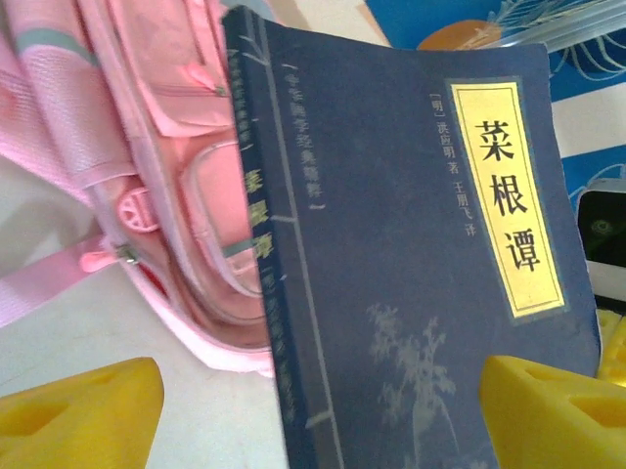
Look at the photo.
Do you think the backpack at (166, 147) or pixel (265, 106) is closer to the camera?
Pixel (265, 106)
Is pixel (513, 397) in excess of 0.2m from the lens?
No
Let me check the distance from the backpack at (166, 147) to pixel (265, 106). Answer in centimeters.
About 21cm
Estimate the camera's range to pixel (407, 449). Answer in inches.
About 4in
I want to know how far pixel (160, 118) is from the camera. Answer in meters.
About 0.30m
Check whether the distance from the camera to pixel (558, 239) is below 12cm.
No
